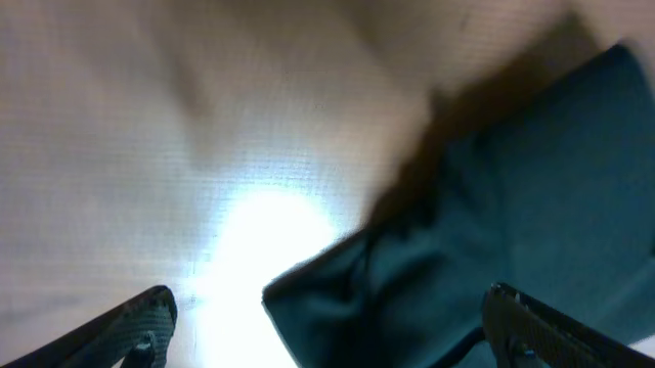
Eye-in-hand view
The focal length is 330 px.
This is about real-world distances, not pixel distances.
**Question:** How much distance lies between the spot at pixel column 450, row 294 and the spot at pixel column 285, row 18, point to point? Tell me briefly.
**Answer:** It's about 16.2 cm.

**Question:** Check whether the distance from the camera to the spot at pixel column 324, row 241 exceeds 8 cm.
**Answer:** yep

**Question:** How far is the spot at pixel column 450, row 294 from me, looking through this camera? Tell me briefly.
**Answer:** Estimated at 17.9 cm.

